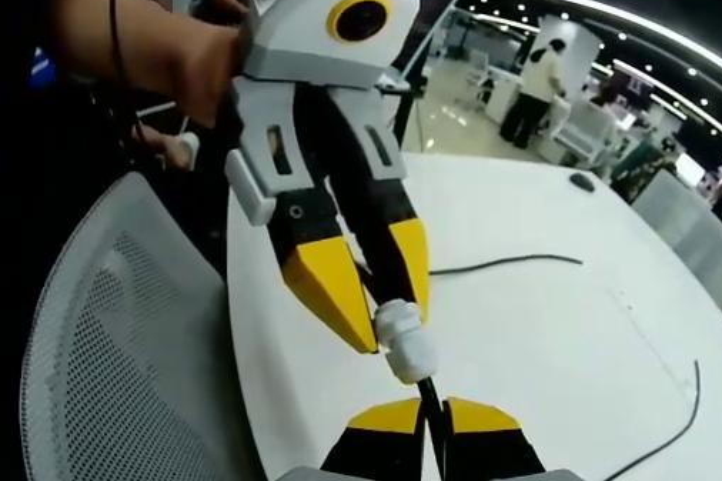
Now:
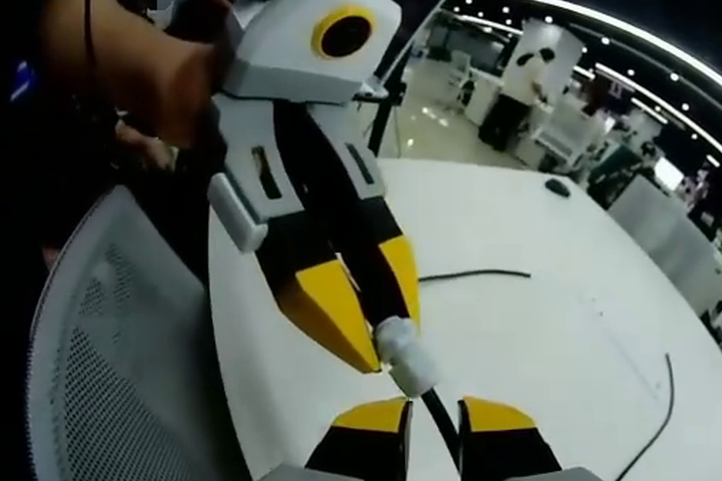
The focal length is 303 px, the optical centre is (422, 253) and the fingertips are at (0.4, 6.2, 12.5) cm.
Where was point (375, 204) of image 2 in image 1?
[391, 186]
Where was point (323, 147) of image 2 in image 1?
[341, 129]
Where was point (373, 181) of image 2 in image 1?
[390, 164]
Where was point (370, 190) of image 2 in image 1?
[387, 172]
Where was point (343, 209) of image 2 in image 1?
[355, 188]
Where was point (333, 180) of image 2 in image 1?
[348, 160]
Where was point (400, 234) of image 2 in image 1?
[414, 217]
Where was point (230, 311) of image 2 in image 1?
[249, 302]
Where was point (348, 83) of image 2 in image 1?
[366, 66]
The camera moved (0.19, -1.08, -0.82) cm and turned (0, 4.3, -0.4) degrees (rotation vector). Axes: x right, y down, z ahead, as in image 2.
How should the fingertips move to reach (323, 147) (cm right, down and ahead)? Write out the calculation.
Same point in image 1: (341, 129)
Lens distortion: too large to triangulate
Depth by eye ≈ 14.3 cm
Right of the camera ≈ -5.1 cm
Down from the camera ≈ -5.4 cm
Offset = (right, down, depth) - fingertips = (-5.1, -5.4, 14.3) - (0.4, 6.2, 12.5) = (-5.5, -11.6, 1.8) cm
Between the fingers? no
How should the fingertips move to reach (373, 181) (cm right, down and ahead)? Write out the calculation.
Same point in image 1: (390, 164)
Lens distortion: too large to triangulate
Depth by eye ≈ 15.3 cm
Right of the camera = (x - centre x) * depth / focal length = (373 - 422) * 15.3 / 303 = -2.5 cm
Down from the camera = (y - centre y) * depth / focal length = (181 - 253) * 15.3 / 303 = -3.6 cm
Offset = (right, down, depth) - fingertips = (-2.5, -3.6, 15.3) - (0.4, 6.2, 12.5) = (-2.9, -9.8, 2.8) cm
Between the fingers? no
